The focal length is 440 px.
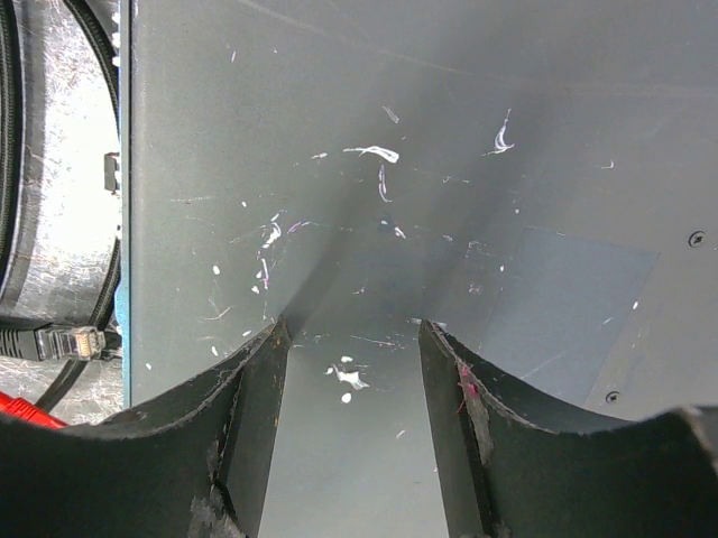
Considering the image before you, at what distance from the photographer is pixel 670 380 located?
17.3 centimetres

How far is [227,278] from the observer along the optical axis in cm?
14.5

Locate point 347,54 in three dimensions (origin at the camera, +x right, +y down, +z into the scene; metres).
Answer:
(-0.003, -0.059, 0.120)

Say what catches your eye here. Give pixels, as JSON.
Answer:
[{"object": "clear-tipped plug", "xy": [70, 340]}]

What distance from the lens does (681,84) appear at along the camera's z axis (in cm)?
12.8

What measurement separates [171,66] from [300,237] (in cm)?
6.0

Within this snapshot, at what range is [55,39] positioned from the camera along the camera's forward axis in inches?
5.93

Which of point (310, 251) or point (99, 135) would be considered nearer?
point (310, 251)

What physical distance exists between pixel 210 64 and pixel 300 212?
48 millimetres

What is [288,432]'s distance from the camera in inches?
6.77

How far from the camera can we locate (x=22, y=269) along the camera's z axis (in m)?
0.183

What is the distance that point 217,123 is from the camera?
4.93 inches

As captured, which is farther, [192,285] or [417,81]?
[192,285]

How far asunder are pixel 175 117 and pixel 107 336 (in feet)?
0.399

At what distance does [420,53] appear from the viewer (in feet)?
0.396

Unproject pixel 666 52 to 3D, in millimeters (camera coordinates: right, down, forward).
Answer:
(89, -62, 124)

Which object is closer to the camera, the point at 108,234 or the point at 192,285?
the point at 192,285

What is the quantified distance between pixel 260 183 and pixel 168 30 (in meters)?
0.046
